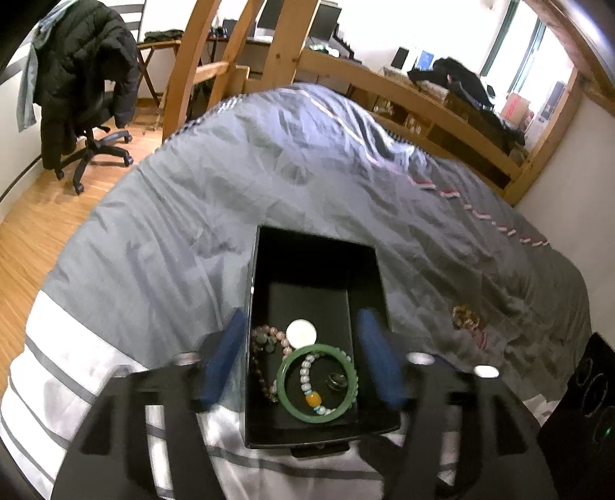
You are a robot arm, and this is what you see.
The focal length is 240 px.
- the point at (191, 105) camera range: 145.4 cm
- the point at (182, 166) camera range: 23.5 cm
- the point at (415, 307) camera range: 28.3 cm
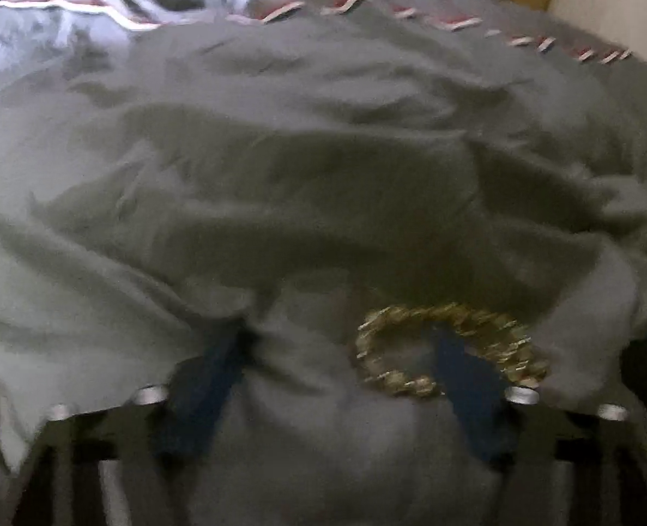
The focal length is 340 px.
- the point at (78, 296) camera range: 10.1 cm
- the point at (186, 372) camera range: 8.8 cm
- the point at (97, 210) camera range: 11.4 cm
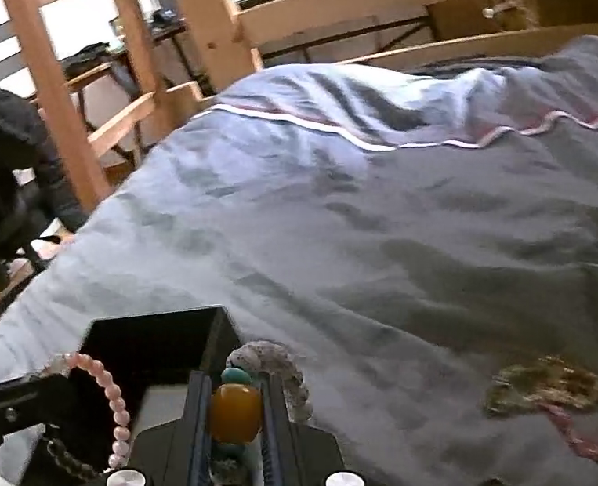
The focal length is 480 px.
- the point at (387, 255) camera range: 38.7 cm
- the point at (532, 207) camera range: 38.0 cm
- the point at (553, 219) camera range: 35.3 cm
